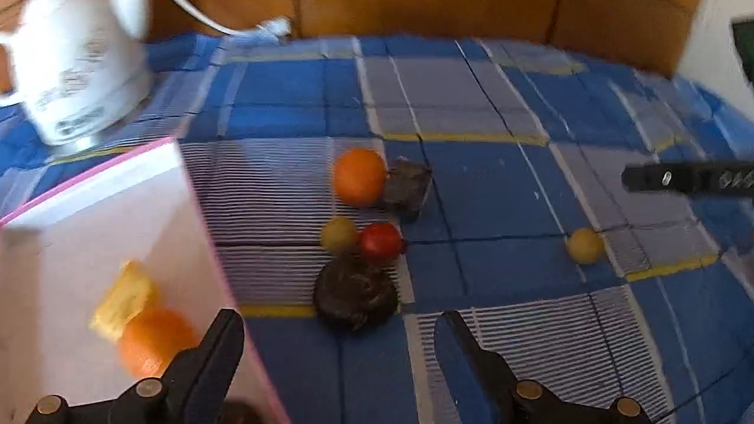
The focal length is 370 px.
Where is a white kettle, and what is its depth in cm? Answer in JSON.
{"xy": [82, 74], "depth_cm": 25.2}
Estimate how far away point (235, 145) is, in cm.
28.5
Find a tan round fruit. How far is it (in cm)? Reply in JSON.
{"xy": [585, 246], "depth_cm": 20.6}
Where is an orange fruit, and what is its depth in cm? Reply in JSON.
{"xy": [358, 171], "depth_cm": 22.7}
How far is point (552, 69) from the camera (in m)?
0.40
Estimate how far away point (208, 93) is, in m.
0.34
